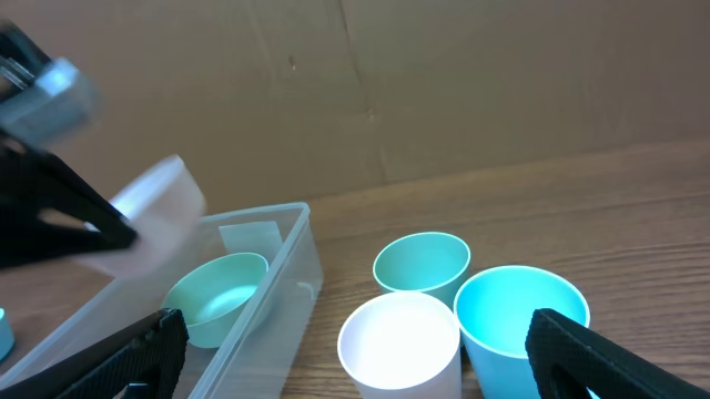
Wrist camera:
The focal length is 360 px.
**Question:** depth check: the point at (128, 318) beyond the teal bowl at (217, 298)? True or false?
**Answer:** False.

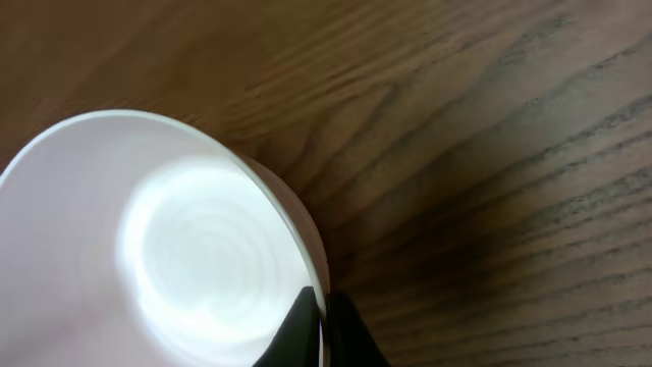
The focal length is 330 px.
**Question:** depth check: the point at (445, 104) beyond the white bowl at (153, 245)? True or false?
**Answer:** False.

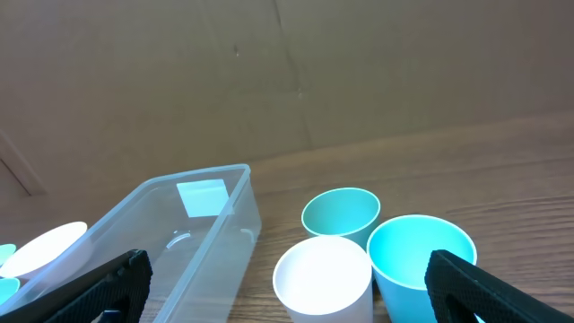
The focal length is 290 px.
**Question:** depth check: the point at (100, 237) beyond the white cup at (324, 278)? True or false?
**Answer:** True.

